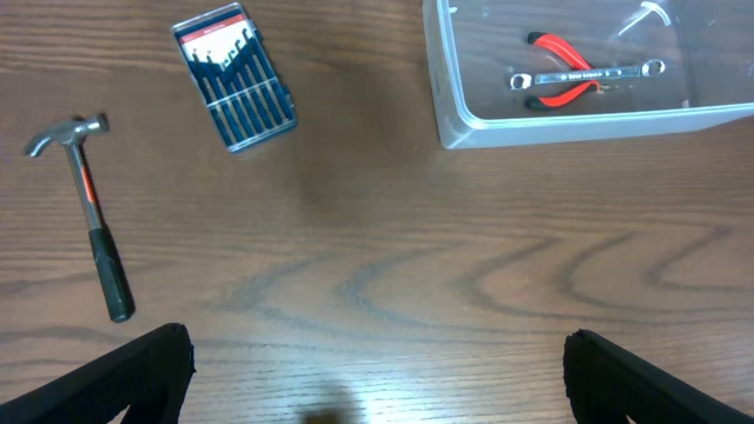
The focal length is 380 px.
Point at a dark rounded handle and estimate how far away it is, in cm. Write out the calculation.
Location: (119, 299)
Opposite edges: (100, 229), (124, 320)
Size in the image = sqrt((124 - 100)^2 + (320 - 229)^2) = 94 px
Physical size: about 8.1 cm
Distance = focal length * physical size / size in the image = 380 * 8.1 / 94 = 32.7 cm
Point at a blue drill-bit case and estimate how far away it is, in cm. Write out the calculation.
Location: (244, 92)
Opposite edges: (200, 92), (268, 60)
Size in the image = sqrt((268 - 200)^2 + (92 - 60)^2) = 75 px
Physical size: about 7.0 cm
Distance = focal length * physical size / size in the image = 380 * 7.0 / 75 = 35.5 cm
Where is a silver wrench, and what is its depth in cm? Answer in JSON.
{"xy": [653, 68], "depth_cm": 41.5}
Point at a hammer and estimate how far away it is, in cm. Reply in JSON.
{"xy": [68, 133], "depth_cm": 33.6}
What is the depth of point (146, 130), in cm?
34.9
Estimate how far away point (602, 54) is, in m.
0.410
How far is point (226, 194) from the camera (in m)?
0.348
